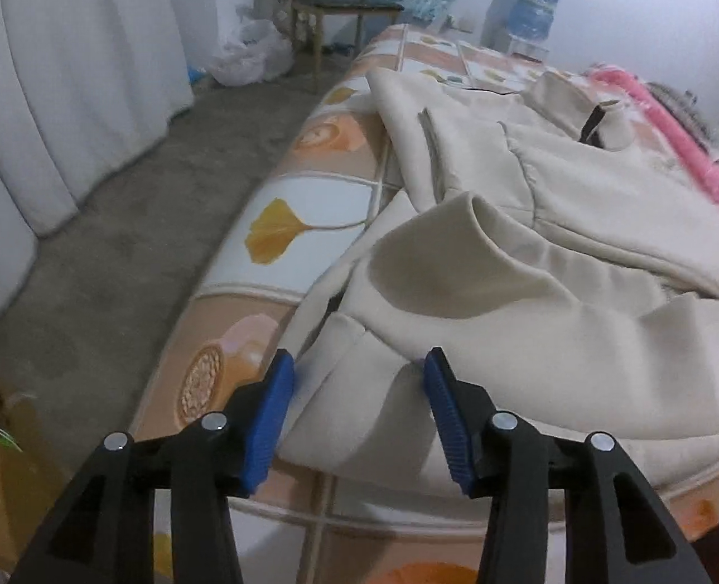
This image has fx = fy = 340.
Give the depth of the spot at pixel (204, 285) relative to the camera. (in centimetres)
17.3

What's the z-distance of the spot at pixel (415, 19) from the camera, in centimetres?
144.4

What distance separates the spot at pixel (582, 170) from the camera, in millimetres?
214

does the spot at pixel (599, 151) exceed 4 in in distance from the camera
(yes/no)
Yes.

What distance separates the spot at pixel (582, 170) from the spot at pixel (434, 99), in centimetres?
13.2

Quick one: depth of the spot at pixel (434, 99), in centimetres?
24.3

